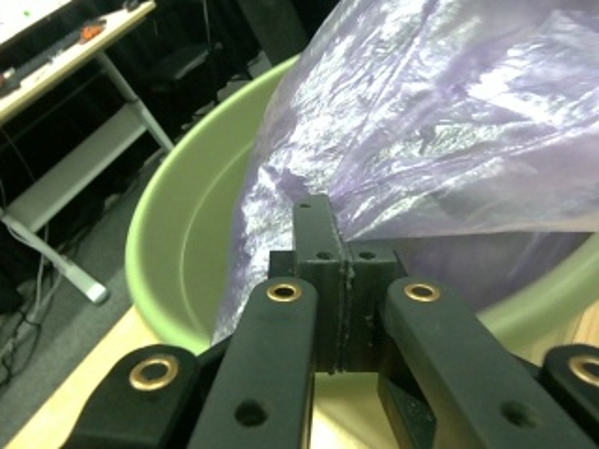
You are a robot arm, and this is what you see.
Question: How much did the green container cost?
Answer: I can't tell its price from the photo.

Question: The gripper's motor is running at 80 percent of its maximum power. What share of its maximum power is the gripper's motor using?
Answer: It is using 80 percent of its maximum power.

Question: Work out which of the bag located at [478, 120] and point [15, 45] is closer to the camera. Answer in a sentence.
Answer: Of the bag located at [478, 120] and point [15, 45], the lower depth value goes to the bag located at [478, 120].

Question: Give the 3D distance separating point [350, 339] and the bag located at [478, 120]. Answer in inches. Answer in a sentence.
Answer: The distance separating point [350, 339] and the bag located at [478, 120] is roughly 2.7in.

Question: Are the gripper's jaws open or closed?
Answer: Closed, or very nearly so.

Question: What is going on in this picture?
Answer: A dark robotic gripper is in front of a light green round container with shiny, translucent purple plastic in it, with a table and cables in the background.

